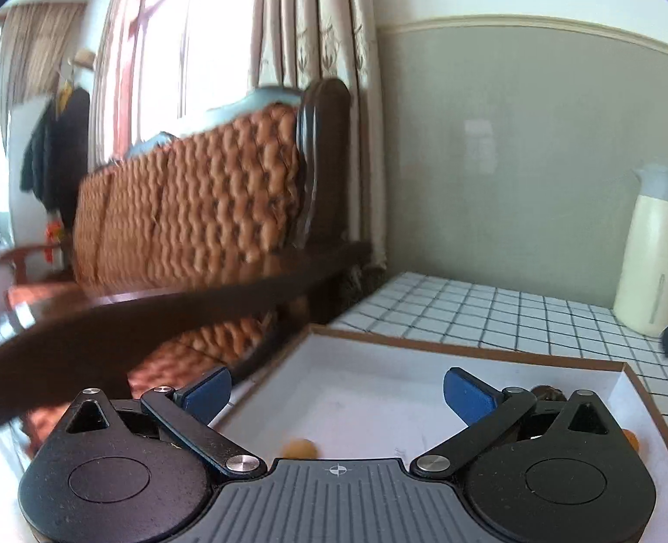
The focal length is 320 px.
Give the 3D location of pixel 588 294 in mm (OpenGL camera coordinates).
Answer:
(492, -37, -486)

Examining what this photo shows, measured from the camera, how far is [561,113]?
0.44m

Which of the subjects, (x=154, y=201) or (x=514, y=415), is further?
(x=154, y=201)

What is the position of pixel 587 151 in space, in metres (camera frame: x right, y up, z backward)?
(0.466, 0.233, -0.435)

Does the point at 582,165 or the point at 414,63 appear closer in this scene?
the point at 582,165

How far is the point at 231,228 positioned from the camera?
622 millimetres

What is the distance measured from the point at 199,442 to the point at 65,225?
7.127 feet

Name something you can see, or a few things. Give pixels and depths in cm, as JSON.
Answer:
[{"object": "tray", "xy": [468, 353], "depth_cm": 27.1}, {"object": "pale orange fruit", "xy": [301, 448], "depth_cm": 21.4}]

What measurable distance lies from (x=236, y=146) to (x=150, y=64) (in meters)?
1.31

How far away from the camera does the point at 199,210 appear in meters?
0.69

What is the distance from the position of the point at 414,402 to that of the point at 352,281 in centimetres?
43.7

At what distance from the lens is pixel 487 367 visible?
0.861 feet

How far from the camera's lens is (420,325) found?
1.395 ft

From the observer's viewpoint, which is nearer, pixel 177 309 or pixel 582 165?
pixel 177 309

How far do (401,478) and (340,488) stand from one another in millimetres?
12

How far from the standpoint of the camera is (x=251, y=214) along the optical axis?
597mm

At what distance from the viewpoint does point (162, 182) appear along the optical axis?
81.9 centimetres

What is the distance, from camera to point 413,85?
23.15 inches
